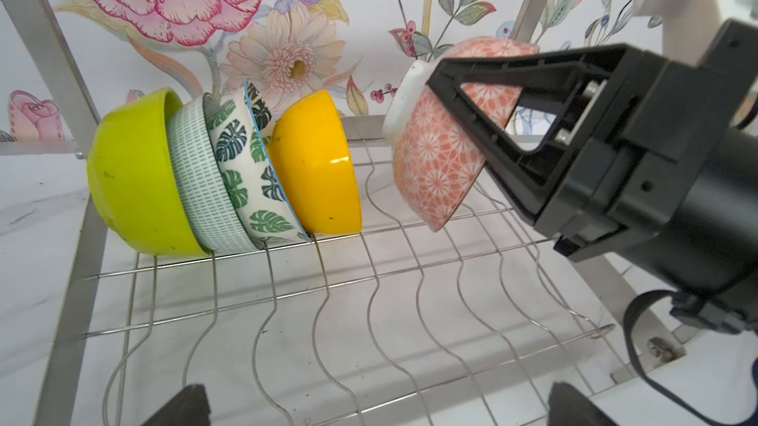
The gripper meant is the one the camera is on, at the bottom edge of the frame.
The leaf-print bowl near (240, 161) — how far ahead of the fingertips along the approach axis?
(A) 9.9 centimeters
(B) 14.5 centimeters
(B) 14.5 centimeters
The coral-patterned bowl near (430, 173) — how far ahead of the fingertips along the approach axis?
(A) 10.8 centimeters
(B) 19.9 centimeters
(A) 10.8 centimeters
The orange-yellow bowl near (316, 167) — how far ahead of the fingertips along the approach axis?
(A) 39.6 centimeters
(B) 25.4 centimeters
(C) 16.3 centimeters
(D) 10.5 centimeters
(C) 16.3 centimeters
The lime-yellow bowl near (132, 173) — how far ahead of the fingertips along the approach axis?
(A) 3.1 centimeters
(B) 25.8 centimeters
(C) 6.2 centimeters
(D) 12.7 centimeters
(D) 12.7 centimeters
The pale aqua bowl near (194, 184) — how far ahead of the fingertips along the approach axis?
(A) 28.4 centimeters
(B) 13.4 centimeters
(B) 13.4 centimeters
Compute the up-down displacement of the leaf-print bowl near (240, 161) from the gripper's pointing axis in the end effector's frame.
Up 1.4 centimeters
Move the jaws to point at the orange-yellow bowl near (316, 167): how far each way?
(A) right 3.9 centimeters; up 0.4 centimeters
(B) left 3.9 centimeters; up 0.4 centimeters
(B) left 3.9 centimeters; up 0.4 centimeters
To get the tool pointing straight at the pale aqua bowl near (194, 184), which way do I go and by how much?
(A) left 10.7 centimeters; up 0.5 centimeters
(B) right 10.7 centimeters; up 0.5 centimeters
(A) left 10.7 centimeters; up 0.5 centimeters
